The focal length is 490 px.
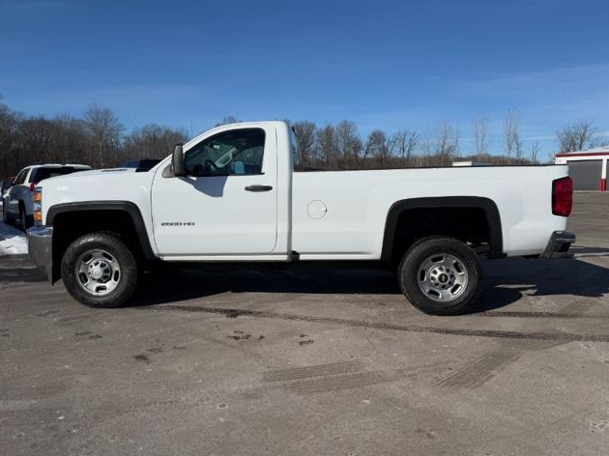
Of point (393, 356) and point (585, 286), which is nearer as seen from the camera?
point (393, 356)

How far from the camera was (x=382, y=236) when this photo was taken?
211 inches

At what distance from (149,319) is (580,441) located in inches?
164

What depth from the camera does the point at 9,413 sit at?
335cm

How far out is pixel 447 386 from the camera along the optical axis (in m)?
3.73

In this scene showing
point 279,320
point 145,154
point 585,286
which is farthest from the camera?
point 145,154

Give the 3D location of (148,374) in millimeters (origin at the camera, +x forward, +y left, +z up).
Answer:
(3975, 1268, -1189)

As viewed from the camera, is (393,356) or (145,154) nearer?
(393,356)

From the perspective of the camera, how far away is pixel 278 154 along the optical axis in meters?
5.51

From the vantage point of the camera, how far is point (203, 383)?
12.5ft

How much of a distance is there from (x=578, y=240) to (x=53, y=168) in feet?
44.5

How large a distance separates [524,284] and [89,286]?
5797 millimetres

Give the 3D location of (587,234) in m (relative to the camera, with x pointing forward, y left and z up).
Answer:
(13.13, -7.59, -0.17)

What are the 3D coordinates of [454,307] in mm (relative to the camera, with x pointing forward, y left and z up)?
(5398, -1658, -879)

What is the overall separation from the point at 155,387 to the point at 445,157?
161 feet

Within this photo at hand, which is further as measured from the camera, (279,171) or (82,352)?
(279,171)

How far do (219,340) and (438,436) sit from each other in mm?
2369

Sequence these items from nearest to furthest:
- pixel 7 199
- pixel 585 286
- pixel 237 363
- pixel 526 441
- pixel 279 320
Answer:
1. pixel 526 441
2. pixel 237 363
3. pixel 279 320
4. pixel 585 286
5. pixel 7 199

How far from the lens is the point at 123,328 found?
5.08m

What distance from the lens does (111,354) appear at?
4.41 meters

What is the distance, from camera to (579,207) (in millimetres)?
24625

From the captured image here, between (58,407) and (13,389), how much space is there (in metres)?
0.56

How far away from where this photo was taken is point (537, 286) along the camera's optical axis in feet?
22.7
